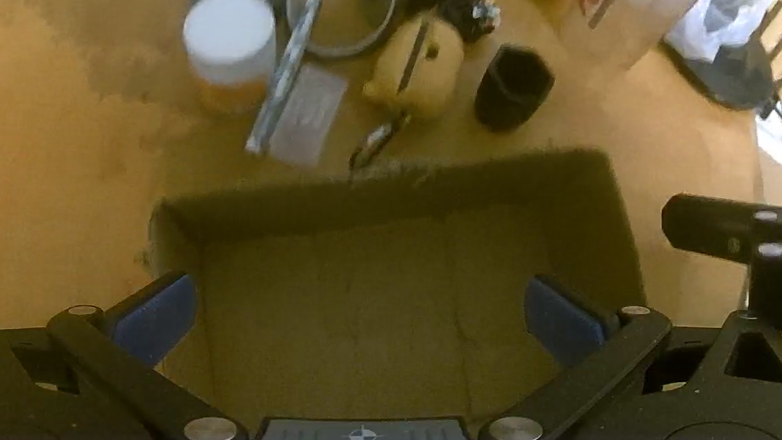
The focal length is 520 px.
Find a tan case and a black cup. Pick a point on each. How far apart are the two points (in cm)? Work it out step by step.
Tan case: at (417, 71), depth ≈ 31.0 cm
Black cup: at (508, 89), depth ≈ 33.3 cm
Difference across the image ≈ 6.4 cm
Depth difference = 33.3 − 31.0 = 2.3 cm
Straight-line distance = √(difference across the image² + depth difference²) = √(6.4² + 2.3²) = 6.8 cm
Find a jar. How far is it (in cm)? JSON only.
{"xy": [230, 51], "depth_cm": 27.5}
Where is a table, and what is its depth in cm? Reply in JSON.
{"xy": [19, 183], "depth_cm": 28.9}
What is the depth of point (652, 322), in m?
0.085
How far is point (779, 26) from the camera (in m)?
0.462
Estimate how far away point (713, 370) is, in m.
0.065
